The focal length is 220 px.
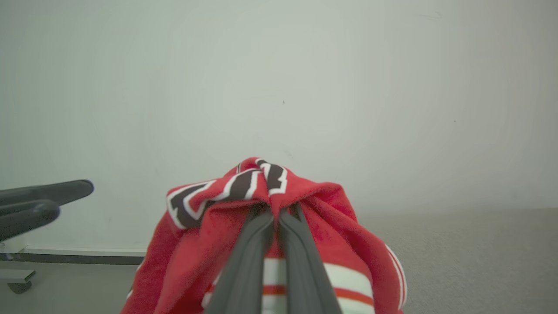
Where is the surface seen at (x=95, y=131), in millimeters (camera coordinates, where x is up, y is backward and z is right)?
(133, -638, -565)

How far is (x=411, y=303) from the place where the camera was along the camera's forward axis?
0.266 metres

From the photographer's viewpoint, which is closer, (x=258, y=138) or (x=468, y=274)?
(x=468, y=274)

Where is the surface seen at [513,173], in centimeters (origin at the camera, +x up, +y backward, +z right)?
(0.4, -72.0, 85.8)

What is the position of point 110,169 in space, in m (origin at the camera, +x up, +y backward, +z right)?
(0.017, -0.679, -0.546)

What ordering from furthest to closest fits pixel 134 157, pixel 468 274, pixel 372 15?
pixel 134 157 > pixel 372 15 > pixel 468 274

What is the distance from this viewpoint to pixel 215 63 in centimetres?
58.9

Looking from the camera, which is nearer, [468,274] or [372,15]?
[468,274]

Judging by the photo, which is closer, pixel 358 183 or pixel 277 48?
pixel 277 48

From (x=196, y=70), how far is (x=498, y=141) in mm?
1002

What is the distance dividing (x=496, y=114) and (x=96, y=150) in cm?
129.6

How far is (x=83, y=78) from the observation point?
589 mm

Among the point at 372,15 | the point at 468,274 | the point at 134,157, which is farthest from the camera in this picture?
the point at 134,157

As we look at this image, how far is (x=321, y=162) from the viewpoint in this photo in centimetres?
69.4

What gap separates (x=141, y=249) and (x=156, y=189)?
267 millimetres

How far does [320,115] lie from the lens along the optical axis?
0.643 meters

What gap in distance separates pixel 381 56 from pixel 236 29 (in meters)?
0.412

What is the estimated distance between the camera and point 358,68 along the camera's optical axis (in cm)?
60.1

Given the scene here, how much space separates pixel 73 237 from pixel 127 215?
24.9cm

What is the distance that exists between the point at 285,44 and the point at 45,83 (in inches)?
28.19

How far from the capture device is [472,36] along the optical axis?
0.572m

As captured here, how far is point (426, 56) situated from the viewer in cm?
59.0

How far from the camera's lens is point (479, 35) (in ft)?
1.874
